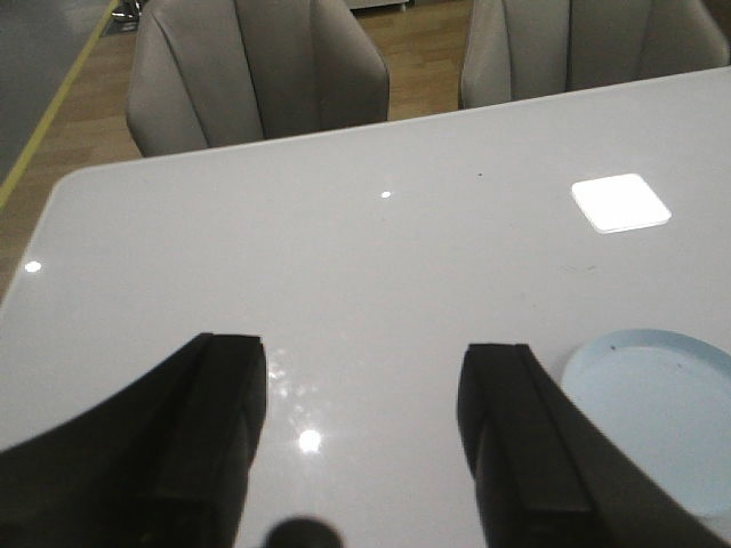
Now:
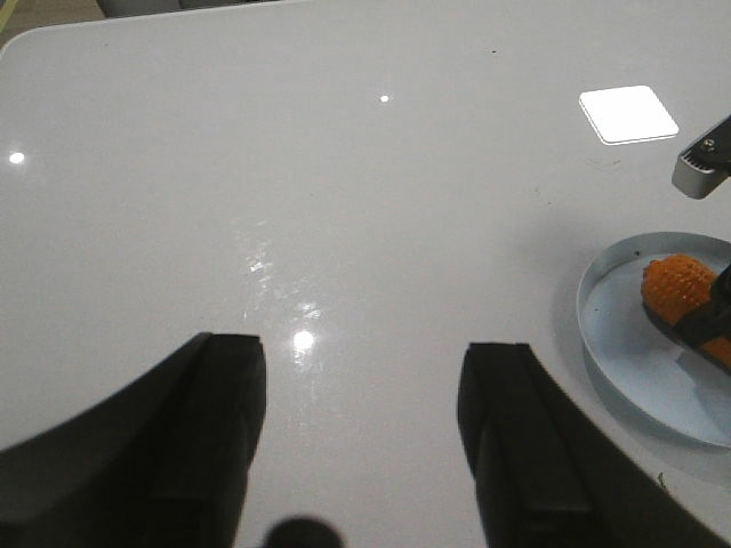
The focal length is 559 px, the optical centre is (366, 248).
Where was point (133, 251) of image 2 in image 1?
hidden
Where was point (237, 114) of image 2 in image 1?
[258, 236]
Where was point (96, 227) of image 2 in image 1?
[139, 342]
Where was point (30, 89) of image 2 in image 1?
[78, 221]
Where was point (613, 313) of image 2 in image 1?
[595, 402]
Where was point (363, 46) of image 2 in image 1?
[365, 172]
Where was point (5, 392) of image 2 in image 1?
hidden
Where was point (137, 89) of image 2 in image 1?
[172, 218]
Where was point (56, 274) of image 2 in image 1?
[105, 386]
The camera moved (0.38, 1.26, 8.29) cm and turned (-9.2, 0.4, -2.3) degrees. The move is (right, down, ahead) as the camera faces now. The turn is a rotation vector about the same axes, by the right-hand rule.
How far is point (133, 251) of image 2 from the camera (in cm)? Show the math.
In image 1: hidden, so can't triangulate
Depth ≈ 51.3 cm
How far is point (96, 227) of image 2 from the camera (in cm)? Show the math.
In image 1: (139, 342)
Lens distortion: small
Without the rotation = (139, 342) rotated by (9.2, -0.4, 2.3) degrees = (136, 242)
Shift in x = 136 − 96 = 40 px
Pixels from centre = 136 − 366 = -230 px
Depth = (focal length × move right − pixels from centre × move ahead) / shift = (559 × 0.38 − (-230) × 8.29) / 40 = (212.42 − (-1906.7)) / 40 = 2119.12 / 40 = 53.0 cm
